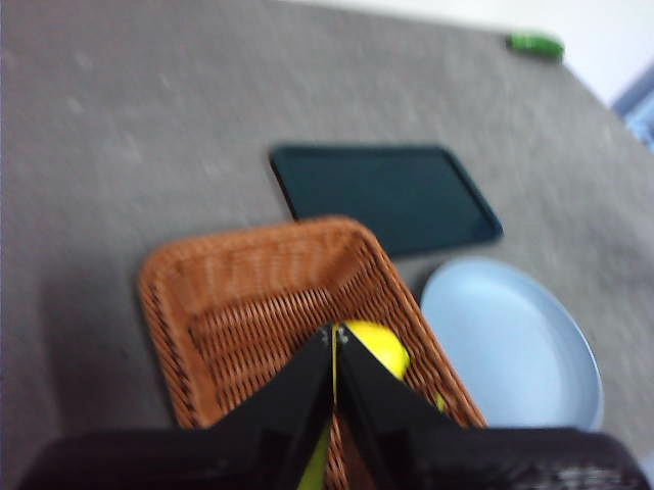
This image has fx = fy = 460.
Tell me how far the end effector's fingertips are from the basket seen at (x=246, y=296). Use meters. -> 0.264
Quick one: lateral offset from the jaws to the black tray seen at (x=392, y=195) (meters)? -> 0.068 to the right
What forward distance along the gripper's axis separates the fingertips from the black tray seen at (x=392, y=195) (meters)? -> 0.413
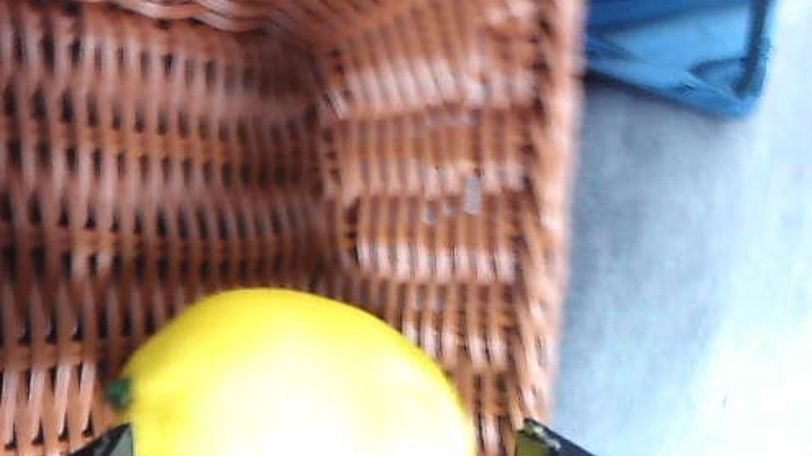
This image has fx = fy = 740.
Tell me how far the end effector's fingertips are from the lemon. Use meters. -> 0.006
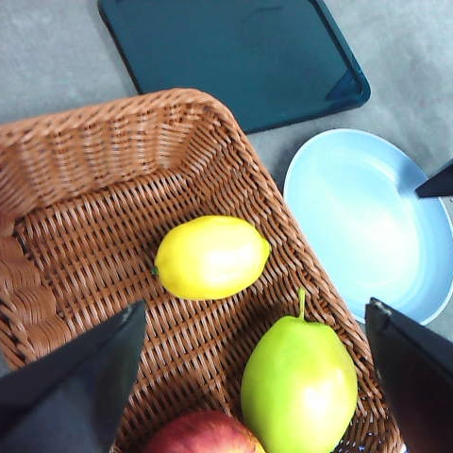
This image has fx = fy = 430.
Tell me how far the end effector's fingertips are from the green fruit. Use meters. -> 0.148
